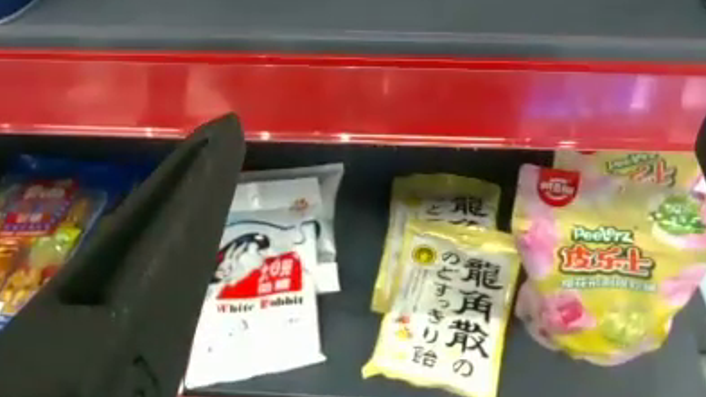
the yellow packet seen at x=437, y=351 width estimate - 11.9 cm.
